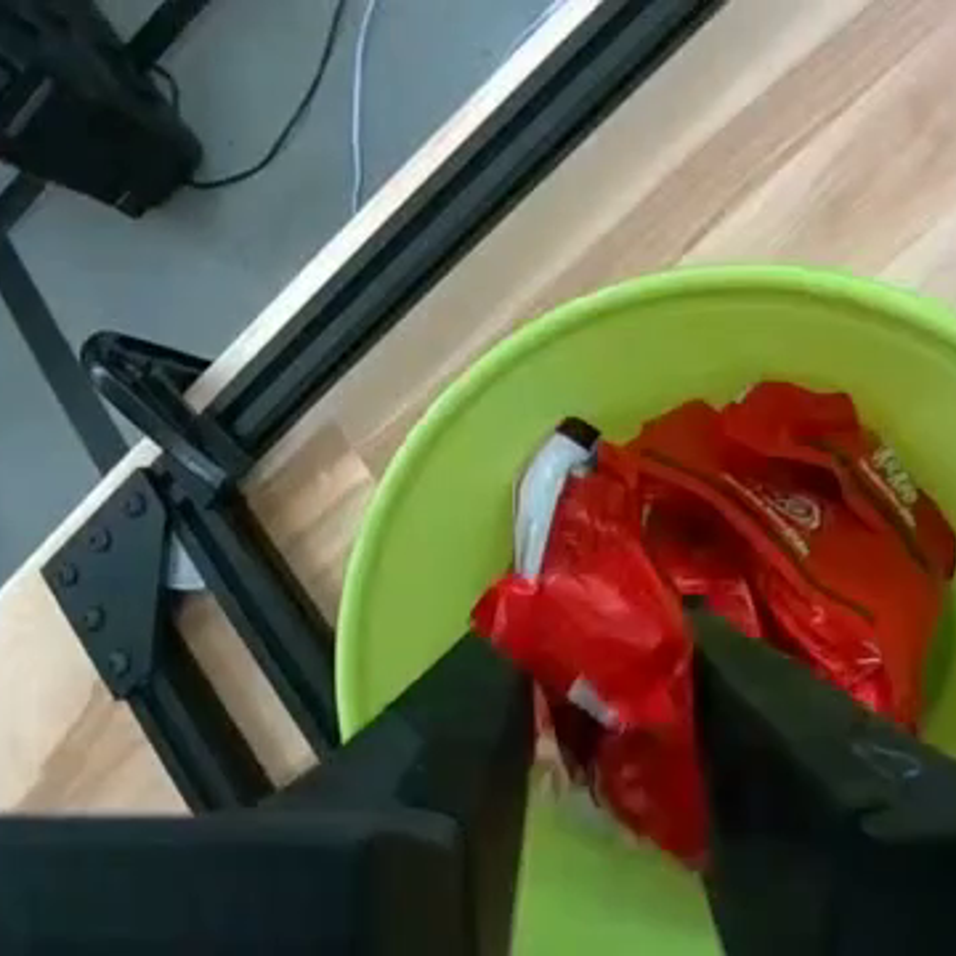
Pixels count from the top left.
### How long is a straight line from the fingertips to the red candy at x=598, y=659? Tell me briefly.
About 2 centimetres straight-line.

